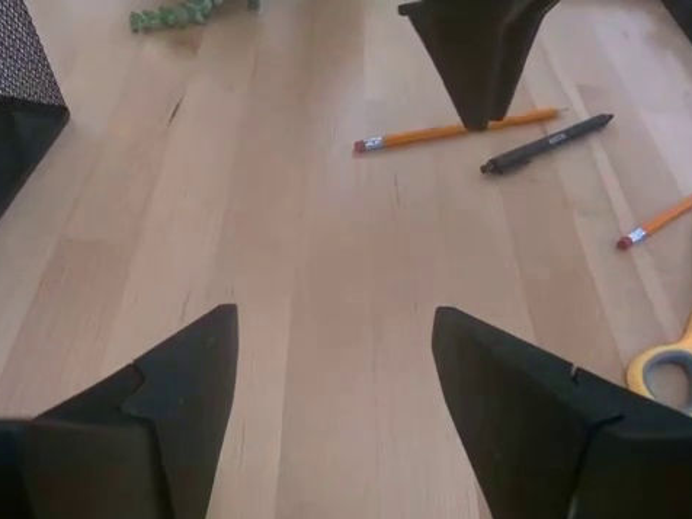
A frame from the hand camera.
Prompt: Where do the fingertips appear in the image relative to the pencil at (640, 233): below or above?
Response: below

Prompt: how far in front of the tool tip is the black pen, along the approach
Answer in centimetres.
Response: 24.9 cm

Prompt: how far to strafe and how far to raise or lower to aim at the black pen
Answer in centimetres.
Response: 14.7 cm right; 0.5 cm up

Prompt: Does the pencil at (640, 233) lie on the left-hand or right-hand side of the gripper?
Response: right

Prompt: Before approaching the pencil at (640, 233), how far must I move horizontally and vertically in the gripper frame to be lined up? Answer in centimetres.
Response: 21.9 cm right; 3.6 cm down

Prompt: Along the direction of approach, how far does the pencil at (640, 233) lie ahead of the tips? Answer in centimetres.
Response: 20.4 cm

